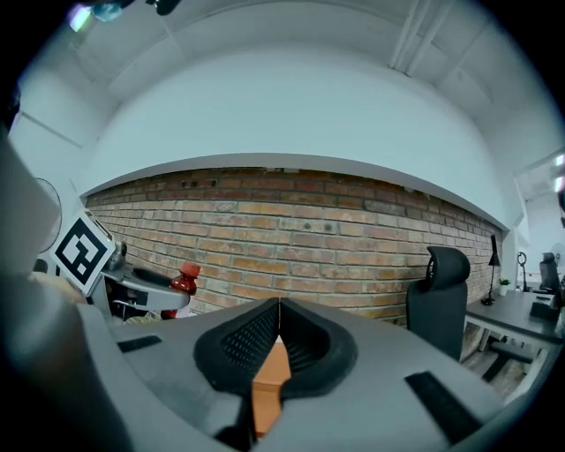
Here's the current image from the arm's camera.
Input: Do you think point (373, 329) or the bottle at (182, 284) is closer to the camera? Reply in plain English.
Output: Of point (373, 329) and the bottle at (182, 284), the lower depth value goes to point (373, 329).
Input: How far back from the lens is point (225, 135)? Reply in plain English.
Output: Point (225, 135) appears at a camera distance of 43.6 cm.
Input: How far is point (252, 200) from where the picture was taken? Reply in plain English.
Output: The distance from the camera to point (252, 200) is 54.0 cm.
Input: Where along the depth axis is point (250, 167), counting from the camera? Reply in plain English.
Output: The estimated depth of point (250, 167) from the camera is 55.9 cm.
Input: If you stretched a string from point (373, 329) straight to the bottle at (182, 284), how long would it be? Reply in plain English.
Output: The straight-line distance between point (373, 329) and the bottle at (182, 284) is 23.7 cm.
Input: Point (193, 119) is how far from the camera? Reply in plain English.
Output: Relative to the camera, point (193, 119) sits at a depth of 46.7 cm.
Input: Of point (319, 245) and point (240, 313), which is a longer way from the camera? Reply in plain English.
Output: For point (319, 245) versus point (240, 313), the deeper object is point (319, 245).
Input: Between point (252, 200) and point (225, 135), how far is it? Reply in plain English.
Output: Straight-line distance, point (225, 135) to point (252, 200): 28.7 cm.
